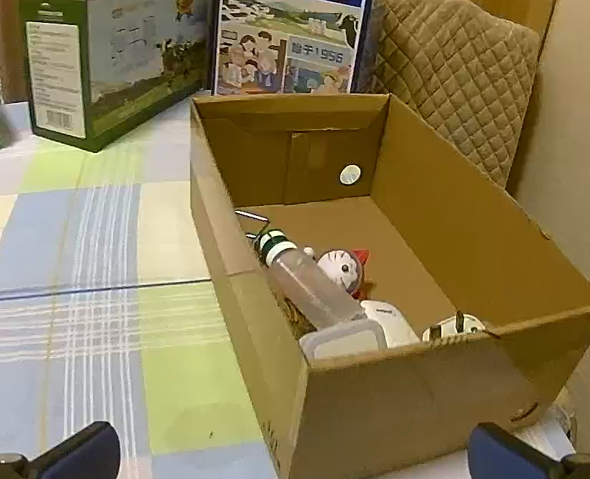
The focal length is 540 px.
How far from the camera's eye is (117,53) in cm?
62.2

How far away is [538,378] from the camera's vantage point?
1.068 feet

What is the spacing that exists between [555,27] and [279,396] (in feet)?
3.196

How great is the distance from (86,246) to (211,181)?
0.183 meters

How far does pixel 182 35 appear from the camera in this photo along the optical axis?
73.8 centimetres

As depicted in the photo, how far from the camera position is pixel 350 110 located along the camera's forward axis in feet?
1.791

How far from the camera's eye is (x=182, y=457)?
332mm

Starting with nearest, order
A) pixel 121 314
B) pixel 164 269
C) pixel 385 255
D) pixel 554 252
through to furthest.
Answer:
pixel 554 252 < pixel 121 314 < pixel 164 269 < pixel 385 255

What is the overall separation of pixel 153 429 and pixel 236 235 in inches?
5.90

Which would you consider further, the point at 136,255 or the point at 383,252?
the point at 383,252

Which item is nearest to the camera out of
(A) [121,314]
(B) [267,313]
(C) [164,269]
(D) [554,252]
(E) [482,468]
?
(E) [482,468]

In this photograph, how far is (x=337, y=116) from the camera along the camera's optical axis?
0.546 m

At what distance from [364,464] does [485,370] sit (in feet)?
0.318

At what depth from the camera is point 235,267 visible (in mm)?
354

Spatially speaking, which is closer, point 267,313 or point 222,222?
point 267,313

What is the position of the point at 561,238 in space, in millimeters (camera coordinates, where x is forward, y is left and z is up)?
(973, -531, 13)

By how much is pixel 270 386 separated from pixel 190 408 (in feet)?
0.302

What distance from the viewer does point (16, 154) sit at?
2.083 ft

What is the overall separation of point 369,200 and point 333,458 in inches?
14.82

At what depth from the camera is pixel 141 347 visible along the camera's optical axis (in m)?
0.410

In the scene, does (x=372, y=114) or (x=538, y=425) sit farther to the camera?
(x=372, y=114)

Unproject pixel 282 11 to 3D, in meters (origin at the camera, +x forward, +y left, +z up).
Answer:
(0.704, 0.018, 0.321)

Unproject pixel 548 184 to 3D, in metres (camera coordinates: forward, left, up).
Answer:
(1.000, -0.515, 0.123)
